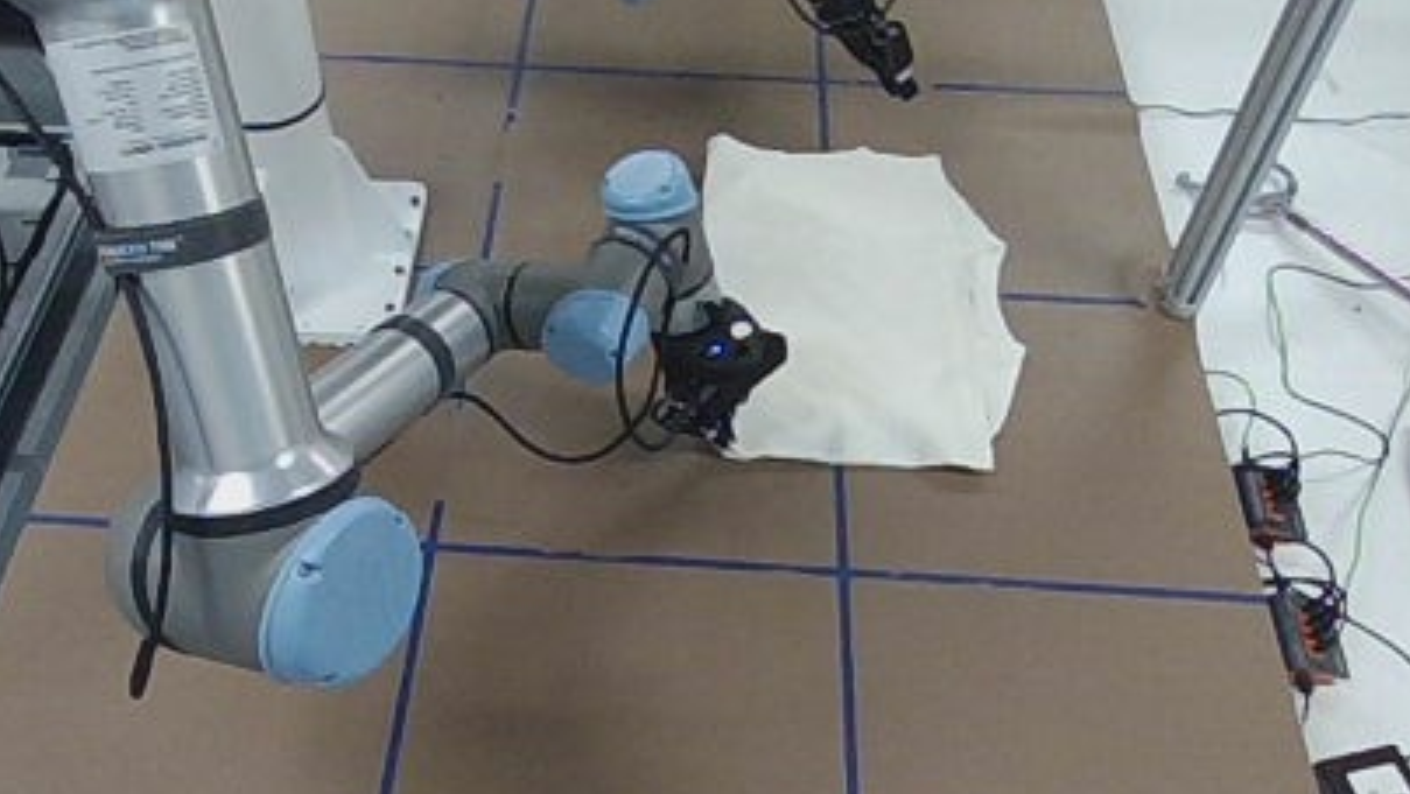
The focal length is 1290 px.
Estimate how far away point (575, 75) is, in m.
1.708
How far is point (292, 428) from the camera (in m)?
0.728
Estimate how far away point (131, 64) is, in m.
0.624
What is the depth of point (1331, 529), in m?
1.402
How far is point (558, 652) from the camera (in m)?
1.190
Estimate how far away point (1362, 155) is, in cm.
179.0
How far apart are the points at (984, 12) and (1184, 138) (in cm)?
33.1
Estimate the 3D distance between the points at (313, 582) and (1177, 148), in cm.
156.5
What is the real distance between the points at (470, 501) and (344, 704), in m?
0.254
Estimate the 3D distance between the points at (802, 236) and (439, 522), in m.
0.571
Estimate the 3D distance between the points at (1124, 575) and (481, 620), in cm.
61.8
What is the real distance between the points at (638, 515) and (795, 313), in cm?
33.1
